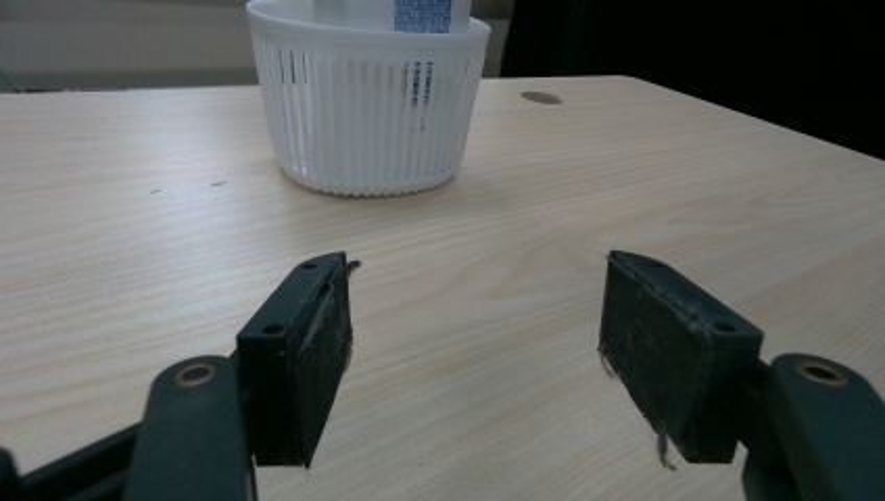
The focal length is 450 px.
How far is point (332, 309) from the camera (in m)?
0.087
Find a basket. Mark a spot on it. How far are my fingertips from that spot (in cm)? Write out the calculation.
Where the fingertips would meet: pixel (481, 280), depth ≈ 11.4 cm
Basket: pixel (366, 90), depth ≈ 23.2 cm
Ahead = object depth − fingertip depth = 23.2 − 11.4 = 11.8 cm
Right of the fingertips ≈ -4.9 cm
Down from the fingertips ≈ -9.0 cm
Straight-line distance = √(ahead² + right² + down²) = √(11.8² + (-4.9)² + (-9.0)²) = 15.6 cm
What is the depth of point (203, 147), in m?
0.309
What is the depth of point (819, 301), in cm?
24.3
